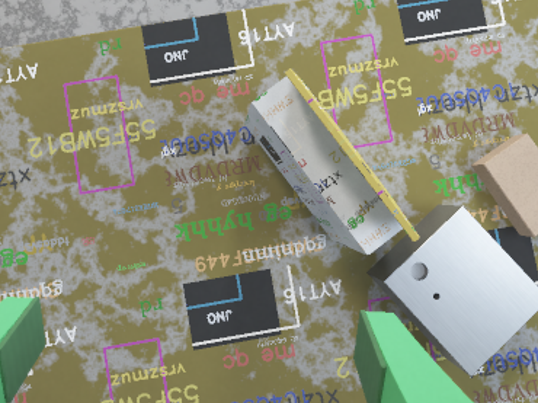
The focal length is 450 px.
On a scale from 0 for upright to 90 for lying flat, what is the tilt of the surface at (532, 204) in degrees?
~90°

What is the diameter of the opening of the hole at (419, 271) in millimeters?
~14 millimetres

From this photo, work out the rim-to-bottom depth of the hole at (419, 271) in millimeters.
~6 millimetres

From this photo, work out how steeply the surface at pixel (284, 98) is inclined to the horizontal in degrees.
~0°

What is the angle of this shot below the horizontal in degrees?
~84°

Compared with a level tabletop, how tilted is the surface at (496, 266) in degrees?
~0°

